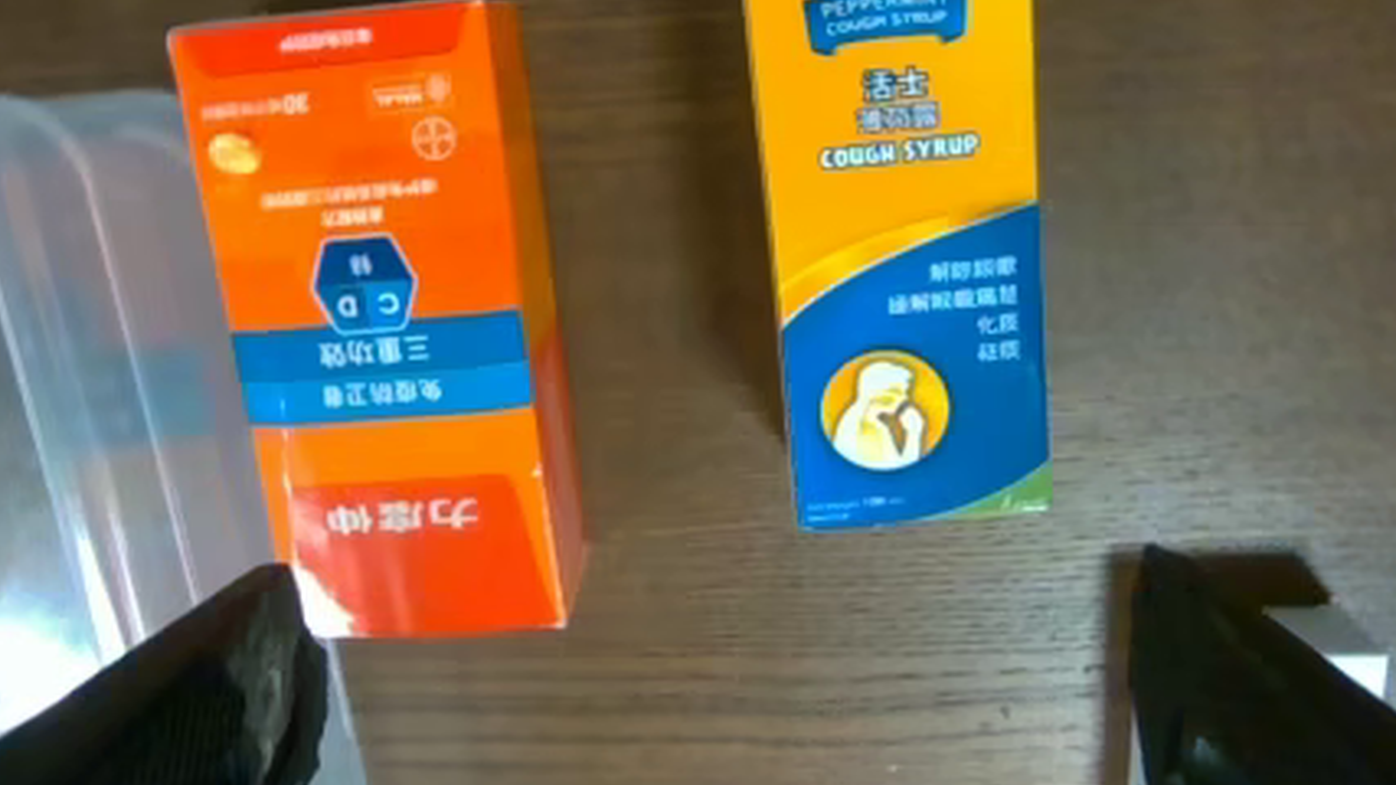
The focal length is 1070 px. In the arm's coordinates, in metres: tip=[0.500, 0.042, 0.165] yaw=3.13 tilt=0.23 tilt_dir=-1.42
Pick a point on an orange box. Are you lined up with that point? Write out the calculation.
Orange box: at (354, 106)
Spot straight below the gripper: (708, 241)
Gap right in the picture: about -0.072 m
Gap up in the picture: about 0.035 m
Picture right, in the arm's axes = (cos(yaw), sin(yaw)) = (cos(3.13), sin(3.13)) = (-1.000, 0.012)
Picture up, in the arm's axes = (-sin(yaw), cos(yaw)) = (-0.012, -1.000)
Move = gap right * picture right + gap up * picture up = -0.072 * (-1.000, 0.012) + 0.035 * (-0.012, -1.000) = (0.072, -0.036) m
New position = tip + move = (0.500, 0.042) + (0.072, -0.036) = (0.572, 0.006) m
Length of the move = sqrt(0.072^2 + (-0.036)^2) = 0.080 m
Lined up (within 0.02 m)? 0.080 >= 0.02, so no
